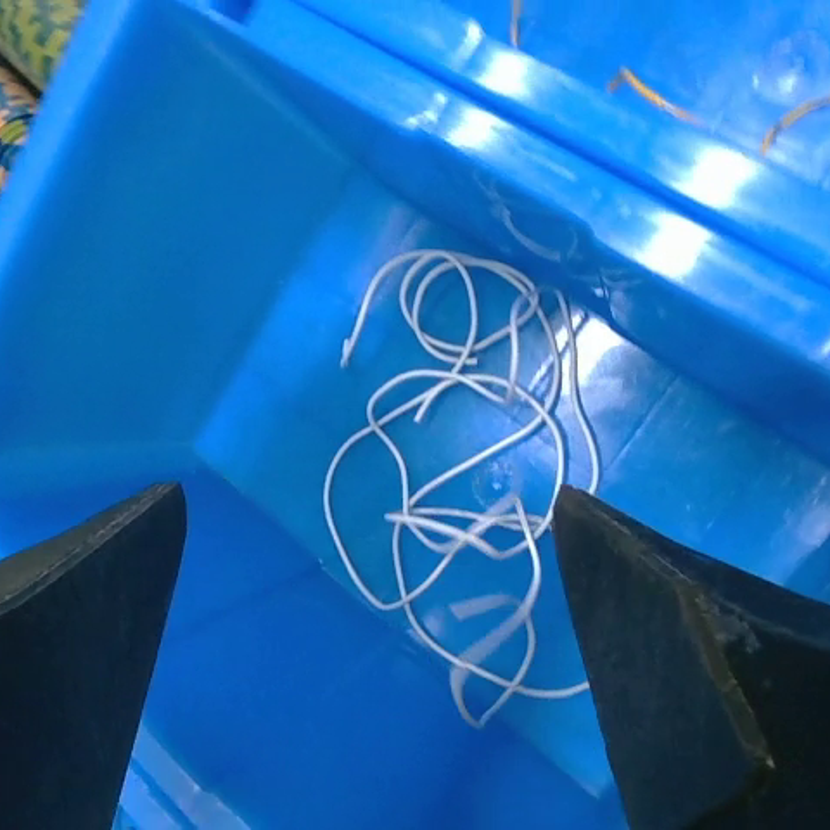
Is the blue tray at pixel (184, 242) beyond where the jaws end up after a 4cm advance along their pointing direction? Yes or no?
yes
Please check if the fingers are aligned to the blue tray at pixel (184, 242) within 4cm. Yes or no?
no
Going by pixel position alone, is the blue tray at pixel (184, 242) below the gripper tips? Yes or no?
no
